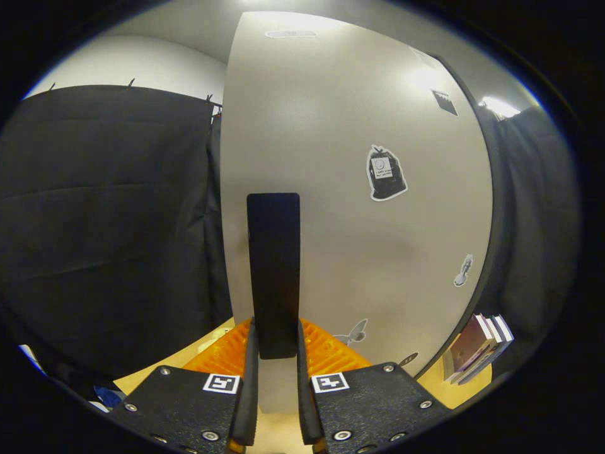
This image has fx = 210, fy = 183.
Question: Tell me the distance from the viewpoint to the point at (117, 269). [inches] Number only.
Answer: 23.3

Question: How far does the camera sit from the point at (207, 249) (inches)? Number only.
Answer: 37.8

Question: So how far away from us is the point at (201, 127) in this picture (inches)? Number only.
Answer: 40.1

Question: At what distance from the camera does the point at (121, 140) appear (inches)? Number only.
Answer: 23.1

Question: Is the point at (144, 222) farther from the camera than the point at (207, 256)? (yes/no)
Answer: No.

